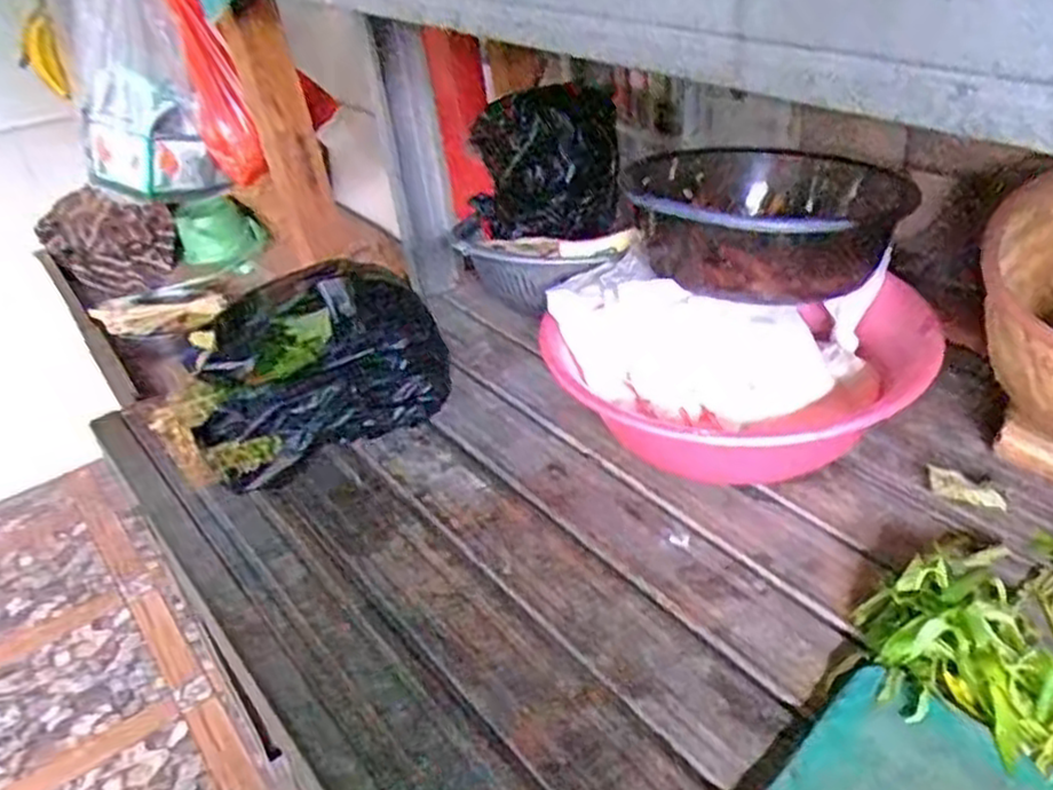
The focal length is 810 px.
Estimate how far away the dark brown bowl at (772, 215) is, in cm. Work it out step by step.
Endpoints: (621, 184), (921, 200)
Actual size: about 31.1 cm
Size in the image = sqrt((921 - 621)^2 + (200 - 184)^2) = 300 px
Distance = focal length * actual size / size in the image = 810 * 31.1 / 300 = 84.0 cm
